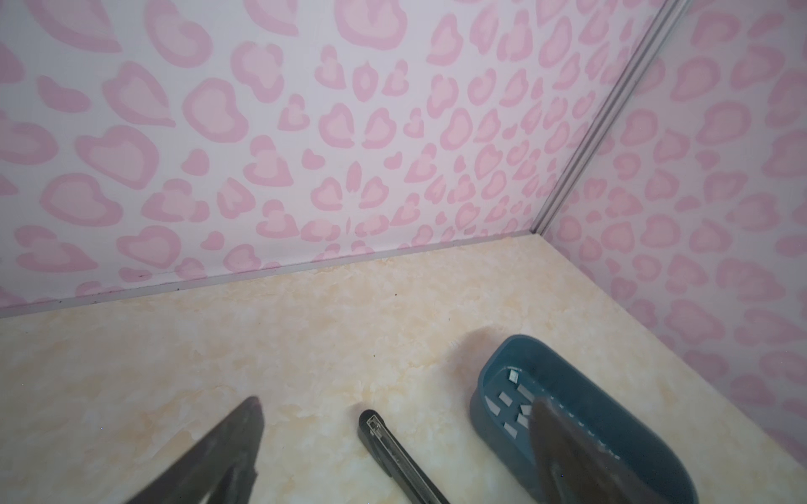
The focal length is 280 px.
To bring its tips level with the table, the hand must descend 29 centimeters.
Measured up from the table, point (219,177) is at 16 centimeters.
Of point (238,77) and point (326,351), point (326,351) is lower.
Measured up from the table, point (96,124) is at 22 centimeters.
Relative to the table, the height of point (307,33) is 34 centimeters.
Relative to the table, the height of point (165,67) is 28 centimeters.
